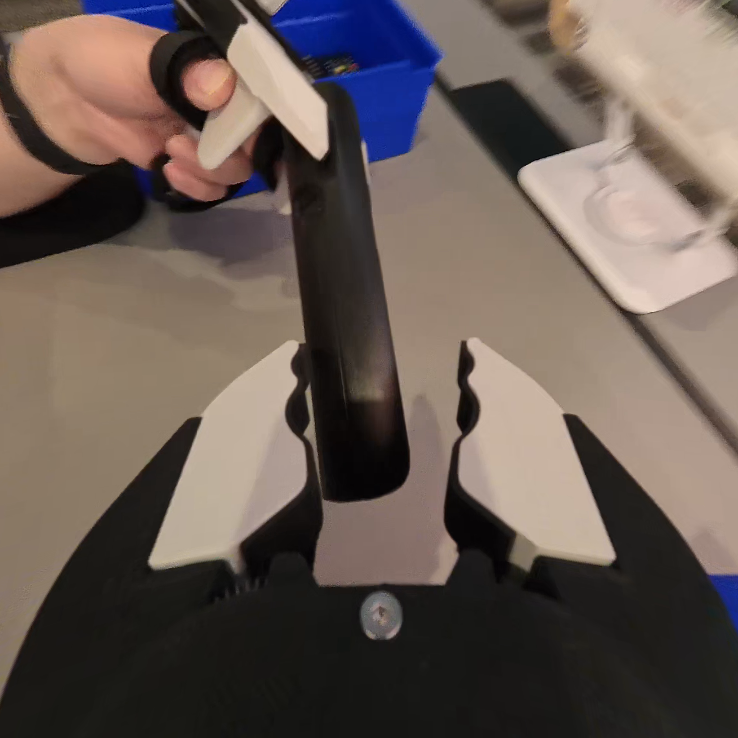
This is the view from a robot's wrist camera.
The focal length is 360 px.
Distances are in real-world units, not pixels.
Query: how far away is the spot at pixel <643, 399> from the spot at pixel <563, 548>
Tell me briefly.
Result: The distance is about 336 mm.
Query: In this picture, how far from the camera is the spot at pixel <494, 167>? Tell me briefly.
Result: 425 mm, roughly.
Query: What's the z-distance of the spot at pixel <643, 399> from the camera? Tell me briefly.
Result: Maybe 317 mm.
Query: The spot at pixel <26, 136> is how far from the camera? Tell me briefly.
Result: 221 mm from the camera.
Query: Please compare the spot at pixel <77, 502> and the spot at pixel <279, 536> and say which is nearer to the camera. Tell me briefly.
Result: Pretty sure it's the spot at pixel <279, 536>.
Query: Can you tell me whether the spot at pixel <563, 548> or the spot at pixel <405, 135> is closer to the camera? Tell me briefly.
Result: The spot at pixel <563, 548> is closest.
